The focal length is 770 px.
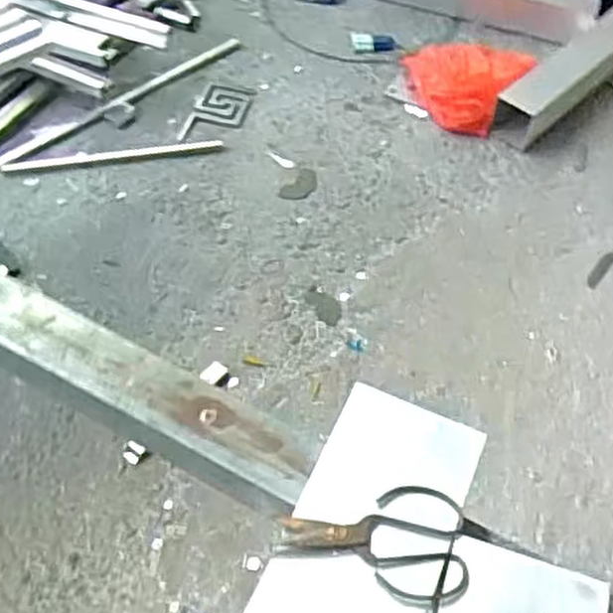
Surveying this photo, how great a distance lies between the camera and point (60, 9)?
1.778 metres

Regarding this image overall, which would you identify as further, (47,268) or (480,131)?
(480,131)

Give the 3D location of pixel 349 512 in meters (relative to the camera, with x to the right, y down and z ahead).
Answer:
(0.041, 0.198, 0.739)

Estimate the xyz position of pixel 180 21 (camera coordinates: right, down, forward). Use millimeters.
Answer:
(-333, -754, 2032)

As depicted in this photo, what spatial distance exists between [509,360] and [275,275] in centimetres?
49.2

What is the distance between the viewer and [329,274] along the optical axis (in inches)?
61.32

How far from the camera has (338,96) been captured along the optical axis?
6.283 feet

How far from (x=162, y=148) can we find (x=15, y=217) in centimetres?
35.3

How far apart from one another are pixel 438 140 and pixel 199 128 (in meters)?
0.573

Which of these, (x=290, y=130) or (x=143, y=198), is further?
(x=290, y=130)

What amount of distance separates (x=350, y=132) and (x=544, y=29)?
0.694 m

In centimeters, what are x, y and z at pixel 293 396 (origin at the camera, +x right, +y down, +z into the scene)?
(-2.3, 16.2, 137.6)

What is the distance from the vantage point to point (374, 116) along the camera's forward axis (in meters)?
1.882

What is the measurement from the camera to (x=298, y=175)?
1733 millimetres

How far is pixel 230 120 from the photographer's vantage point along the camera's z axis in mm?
1839

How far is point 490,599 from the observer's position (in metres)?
0.703

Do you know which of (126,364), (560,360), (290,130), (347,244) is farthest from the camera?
(290,130)

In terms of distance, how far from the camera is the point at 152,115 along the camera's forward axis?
1796 millimetres

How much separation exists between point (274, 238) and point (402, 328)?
1.111ft

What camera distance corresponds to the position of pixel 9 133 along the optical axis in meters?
1.736

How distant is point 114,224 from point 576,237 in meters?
0.987

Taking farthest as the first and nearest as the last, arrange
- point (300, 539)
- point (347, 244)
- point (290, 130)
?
point (290, 130) > point (347, 244) > point (300, 539)

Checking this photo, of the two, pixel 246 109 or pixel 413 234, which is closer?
pixel 413 234
